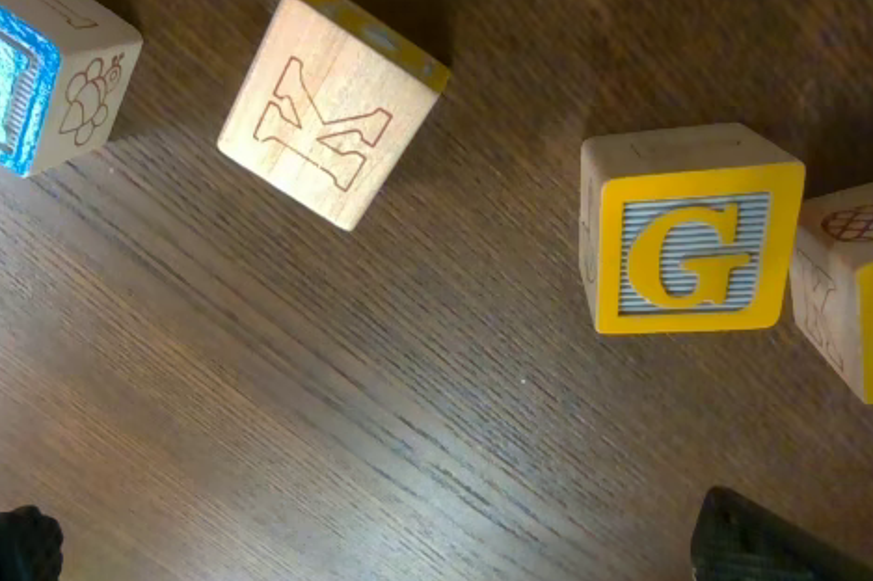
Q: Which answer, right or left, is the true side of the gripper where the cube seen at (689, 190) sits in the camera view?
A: Right
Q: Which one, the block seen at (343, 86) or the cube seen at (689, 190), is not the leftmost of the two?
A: The cube
